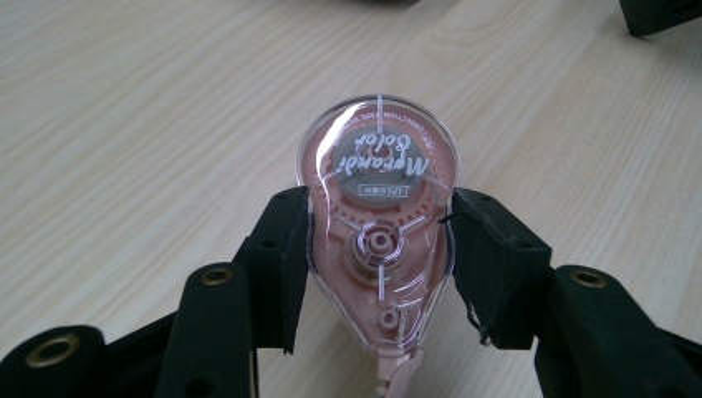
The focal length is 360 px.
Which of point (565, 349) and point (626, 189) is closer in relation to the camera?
point (565, 349)

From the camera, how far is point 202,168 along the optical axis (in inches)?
6.57

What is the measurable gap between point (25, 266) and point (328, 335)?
4.98 inches

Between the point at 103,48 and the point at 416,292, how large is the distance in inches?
9.16

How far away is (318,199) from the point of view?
94 millimetres

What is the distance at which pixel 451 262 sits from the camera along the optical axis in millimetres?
89

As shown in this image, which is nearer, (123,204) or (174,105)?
(123,204)

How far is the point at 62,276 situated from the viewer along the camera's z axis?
0.467ft

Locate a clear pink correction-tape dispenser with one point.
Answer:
(376, 224)

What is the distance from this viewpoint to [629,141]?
17.2 centimetres

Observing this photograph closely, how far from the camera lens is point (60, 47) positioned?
0.211 meters

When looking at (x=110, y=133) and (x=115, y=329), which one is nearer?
(x=115, y=329)

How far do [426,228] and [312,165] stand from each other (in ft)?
0.116

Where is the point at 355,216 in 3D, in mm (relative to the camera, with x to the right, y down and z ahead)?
(1, 4, 91)

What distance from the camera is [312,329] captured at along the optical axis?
0.431 feet

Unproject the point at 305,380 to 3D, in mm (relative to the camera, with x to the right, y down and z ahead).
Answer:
(-16, 62, 123)

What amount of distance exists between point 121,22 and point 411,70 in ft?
0.597

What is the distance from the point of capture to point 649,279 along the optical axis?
0.139 metres
